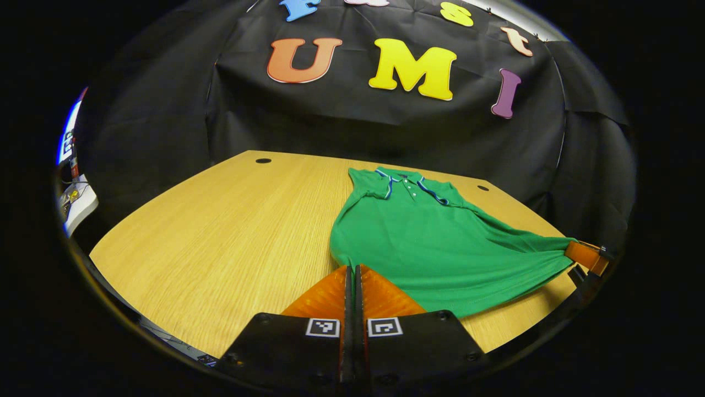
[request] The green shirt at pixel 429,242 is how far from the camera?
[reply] Around 244 mm.
